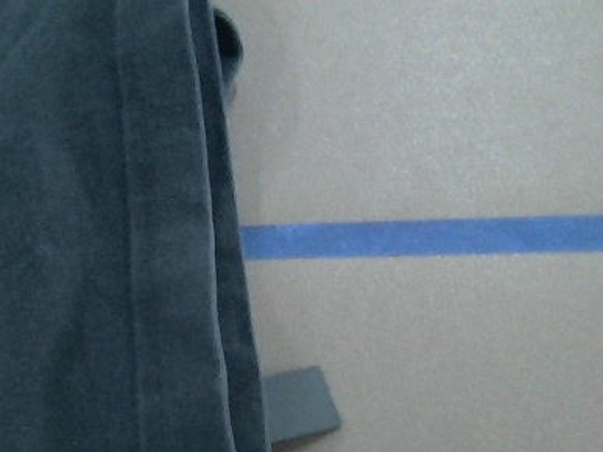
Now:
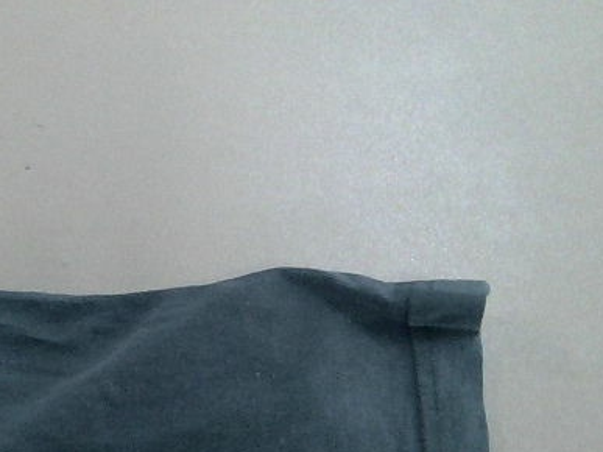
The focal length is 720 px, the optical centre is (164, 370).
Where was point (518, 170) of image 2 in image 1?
out of view
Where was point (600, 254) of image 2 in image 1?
out of view
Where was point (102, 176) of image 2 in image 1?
out of view
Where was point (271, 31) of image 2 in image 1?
out of view
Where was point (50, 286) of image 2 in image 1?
out of view
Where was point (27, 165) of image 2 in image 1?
out of view
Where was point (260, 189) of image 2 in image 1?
out of view
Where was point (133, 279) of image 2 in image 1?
out of view
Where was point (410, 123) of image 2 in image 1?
out of view
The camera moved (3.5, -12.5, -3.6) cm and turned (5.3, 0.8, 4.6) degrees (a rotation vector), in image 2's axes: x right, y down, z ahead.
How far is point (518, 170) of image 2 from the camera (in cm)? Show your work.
In image 1: out of view, so can't triangulate
Depth ≈ 27.4 cm
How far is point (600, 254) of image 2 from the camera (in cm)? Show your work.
In image 1: out of view, so can't triangulate
Depth ≈ 25.8 cm
